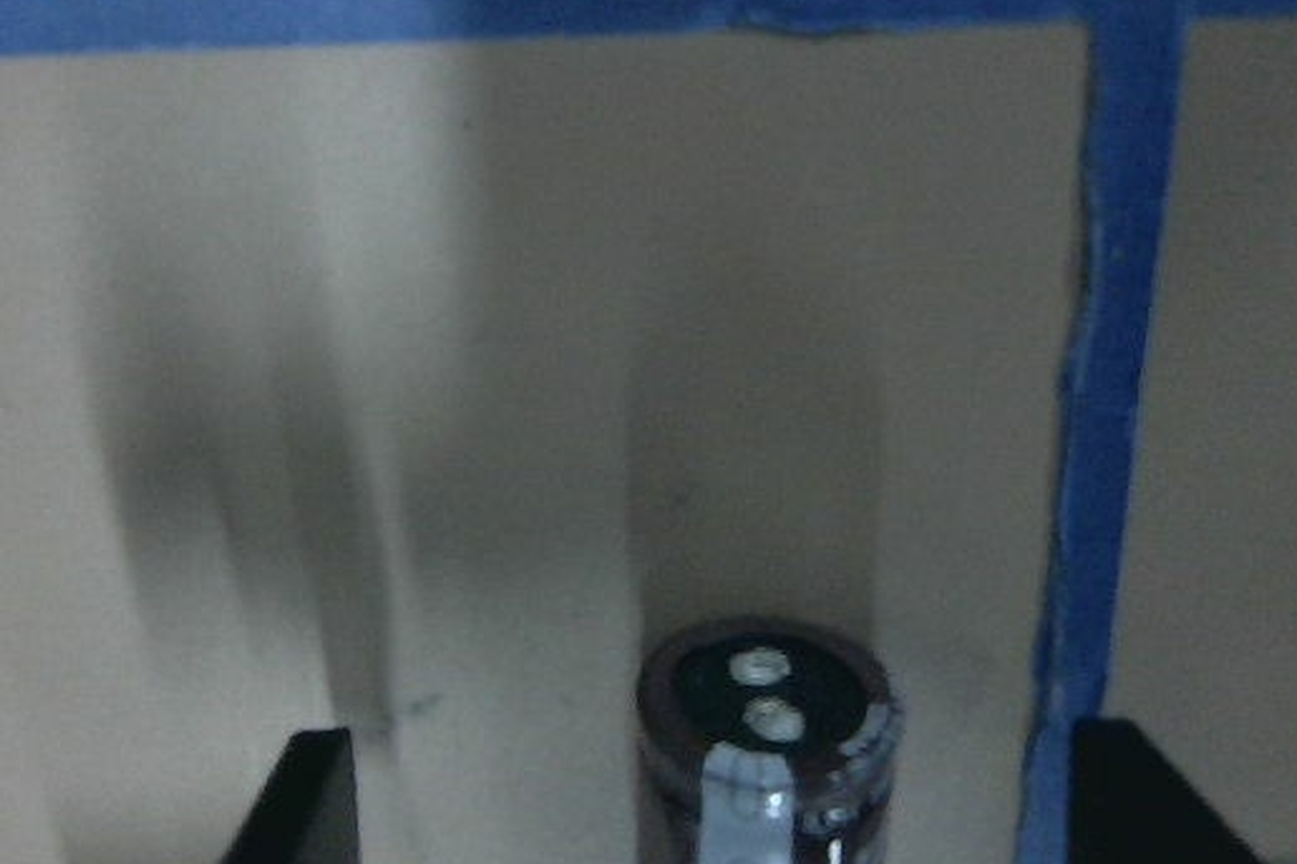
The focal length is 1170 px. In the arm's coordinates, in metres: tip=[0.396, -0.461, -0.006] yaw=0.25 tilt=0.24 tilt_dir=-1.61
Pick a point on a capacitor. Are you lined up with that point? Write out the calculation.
Capacitor: pixel (769, 784)
Where the gripper would land: (701, 749)
Offset right in the image ≈ 0.006 m
Offset up in the image ≈ 0.023 m (measured in the arm's xy plane; from this camera angle, the point appears below the landing spot)
Image right, in the arm's axes = (cos(yaw), sin(yaw)) = (cos(0.25), sin(0.25)) = (0.969, 0.247)
Image up, in the arm's axes = (-sin(yaw), cos(yaw)) = (-0.247, 0.969)
Move = offset right × image right + offset up × image up = 0.006 × (0.969, 0.247) + 0.023 × (-0.247, 0.969) = (0.000, 0.024) m
New position = tip + move = (0.396, -0.461) + (0.000, 0.024) = (0.396, -0.437) m
Length of the move = √(0.000² + 0.024²) = 0.024 m
Lined up (within 0.02 m)? 0.024 ≥ 0.02, so no
